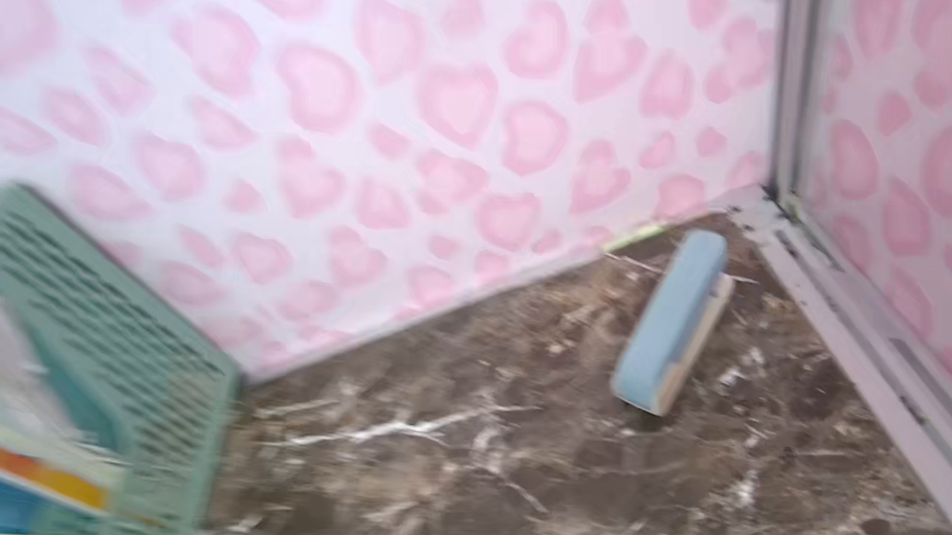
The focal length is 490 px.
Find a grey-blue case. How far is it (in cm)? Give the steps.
Position in the image: (675, 319)
Edge pixels: (633, 406), (722, 236)
Span in pixels = sqrt((722 - 633)^2 + (406 - 236)^2) = 192 px
Physical span: about 15.1 cm
Depth = focal length * physical span / span in pixels = 490 * 15.1 / 192 = 38.5 cm
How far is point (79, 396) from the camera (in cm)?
43.0
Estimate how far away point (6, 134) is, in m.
0.41
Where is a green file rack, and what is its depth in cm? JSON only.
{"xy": [123, 357], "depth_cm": 47.9}
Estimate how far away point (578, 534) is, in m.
0.38
